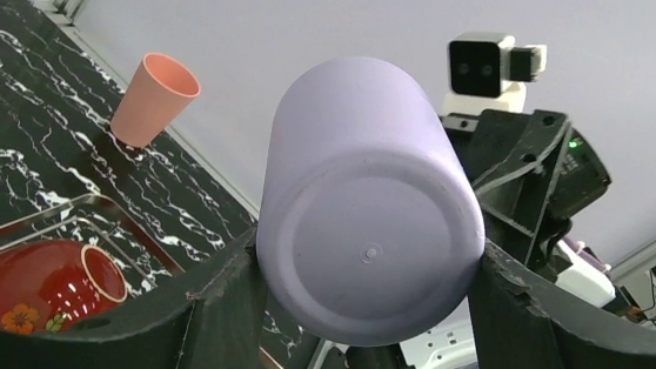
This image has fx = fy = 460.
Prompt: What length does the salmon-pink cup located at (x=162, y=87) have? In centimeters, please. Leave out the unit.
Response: 14.5

